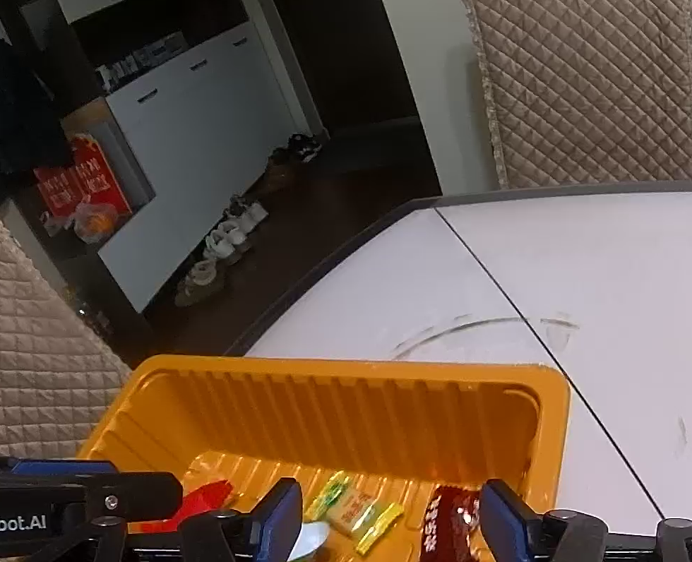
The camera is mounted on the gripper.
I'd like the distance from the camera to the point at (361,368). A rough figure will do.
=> 10 inches
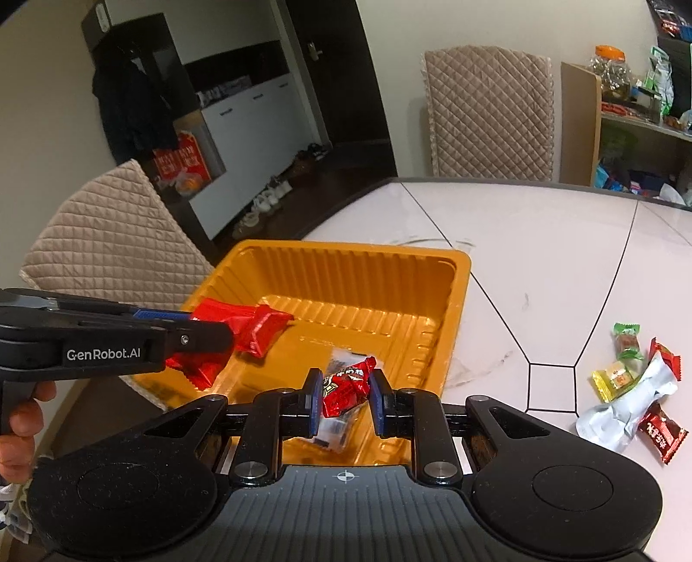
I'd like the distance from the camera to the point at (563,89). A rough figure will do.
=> 31 inches
